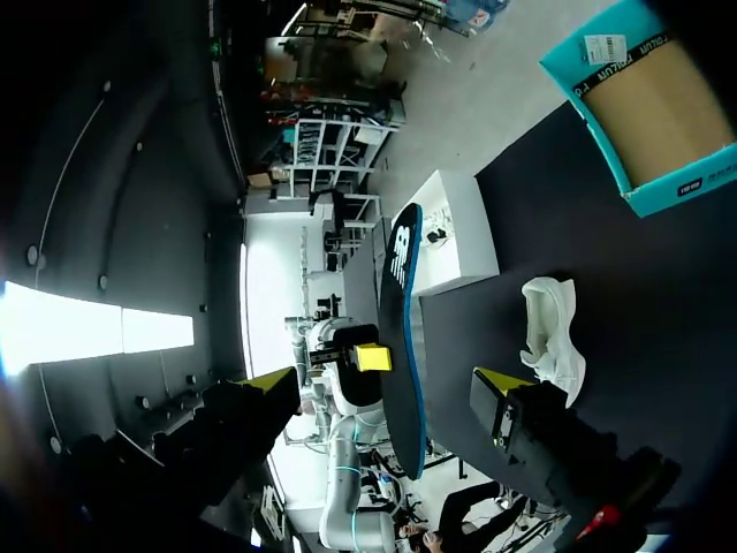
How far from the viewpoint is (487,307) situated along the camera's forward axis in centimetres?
65.4

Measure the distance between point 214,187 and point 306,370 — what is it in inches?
158.99

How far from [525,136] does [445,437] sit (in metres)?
1.10

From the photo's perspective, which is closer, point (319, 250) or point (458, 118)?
point (458, 118)

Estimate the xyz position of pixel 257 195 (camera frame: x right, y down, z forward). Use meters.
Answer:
(-2.794, -1.922, 4.496)

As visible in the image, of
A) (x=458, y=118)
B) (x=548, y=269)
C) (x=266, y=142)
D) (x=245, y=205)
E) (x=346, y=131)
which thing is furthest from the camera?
(x=245, y=205)

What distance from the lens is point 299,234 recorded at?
479.7 cm

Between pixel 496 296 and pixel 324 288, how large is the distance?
13.105 feet

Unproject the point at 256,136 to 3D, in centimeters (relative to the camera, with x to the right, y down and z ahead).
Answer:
(-175.3, -199.0, 249.1)

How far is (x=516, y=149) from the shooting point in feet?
1.59

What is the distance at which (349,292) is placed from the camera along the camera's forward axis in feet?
8.02

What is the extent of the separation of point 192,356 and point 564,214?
472.5 centimetres

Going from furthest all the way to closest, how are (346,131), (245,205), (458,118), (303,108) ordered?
1. (245,205)
2. (346,131)
3. (303,108)
4. (458,118)

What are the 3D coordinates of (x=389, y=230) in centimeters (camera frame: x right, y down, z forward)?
(2.4, -31.7, 143.9)

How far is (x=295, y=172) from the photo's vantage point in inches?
168.90

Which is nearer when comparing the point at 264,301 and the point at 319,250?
the point at 264,301

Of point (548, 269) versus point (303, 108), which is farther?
point (303, 108)

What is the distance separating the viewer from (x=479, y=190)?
2.106 feet

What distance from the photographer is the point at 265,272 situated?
4503 mm

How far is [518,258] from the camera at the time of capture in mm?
537

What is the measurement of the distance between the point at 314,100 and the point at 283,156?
108.9 cm

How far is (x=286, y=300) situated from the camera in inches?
178.62

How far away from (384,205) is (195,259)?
11.590 ft
